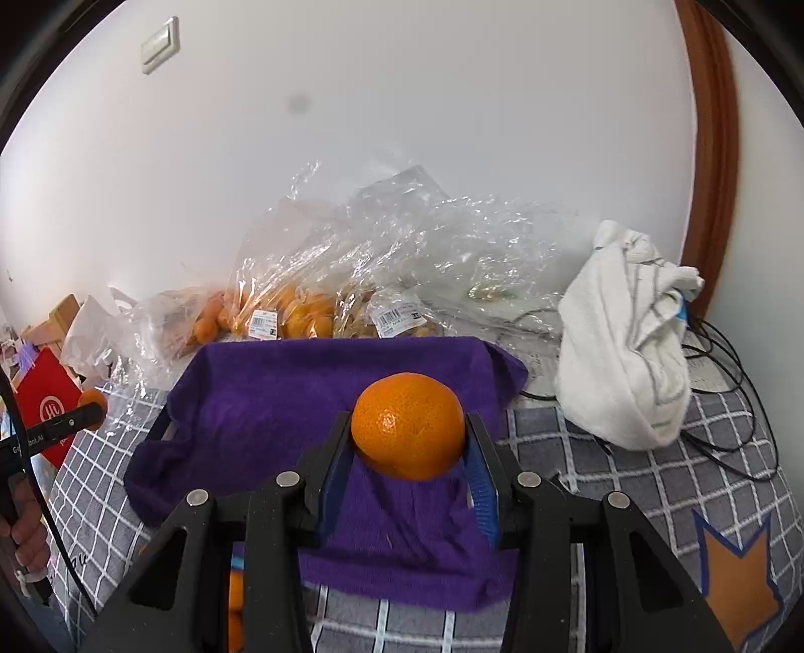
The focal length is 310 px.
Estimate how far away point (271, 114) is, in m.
0.291
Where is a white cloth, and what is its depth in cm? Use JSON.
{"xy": [623, 377], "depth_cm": 18.0}
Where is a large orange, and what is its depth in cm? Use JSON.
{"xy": [408, 434], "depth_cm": 9.9}
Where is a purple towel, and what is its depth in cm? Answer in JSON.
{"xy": [246, 407], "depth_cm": 28.8}
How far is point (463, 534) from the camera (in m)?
0.160
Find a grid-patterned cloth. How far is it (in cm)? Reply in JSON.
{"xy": [542, 436], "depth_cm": 22.3}
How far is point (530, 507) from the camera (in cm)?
6.6
